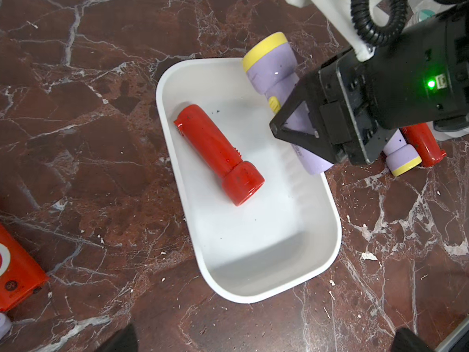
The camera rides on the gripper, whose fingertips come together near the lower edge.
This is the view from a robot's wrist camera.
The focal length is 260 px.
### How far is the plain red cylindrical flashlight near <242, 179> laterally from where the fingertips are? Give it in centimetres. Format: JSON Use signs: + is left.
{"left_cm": 2.3}

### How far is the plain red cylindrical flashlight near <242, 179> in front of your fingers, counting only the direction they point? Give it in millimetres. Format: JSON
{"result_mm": 208}

